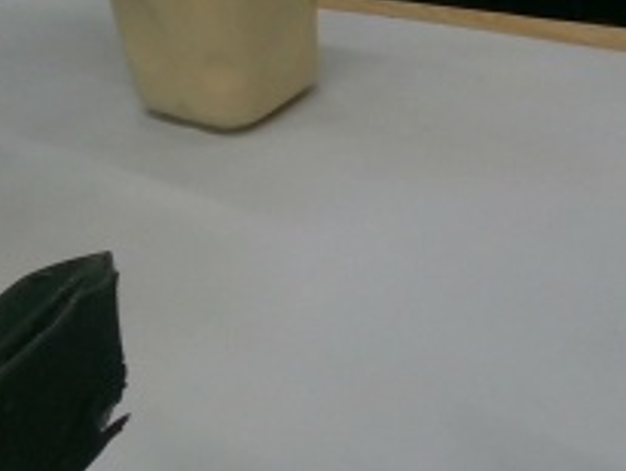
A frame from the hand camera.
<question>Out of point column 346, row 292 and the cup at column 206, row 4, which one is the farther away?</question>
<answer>It's the cup at column 206, row 4.</answer>
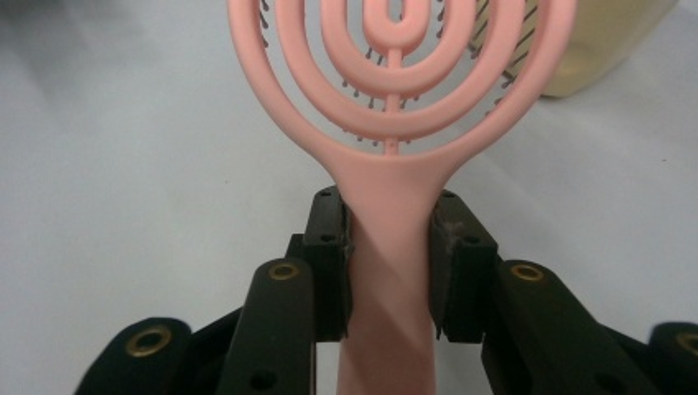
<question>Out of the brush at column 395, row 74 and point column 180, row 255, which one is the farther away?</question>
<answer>It's point column 180, row 255.</answer>
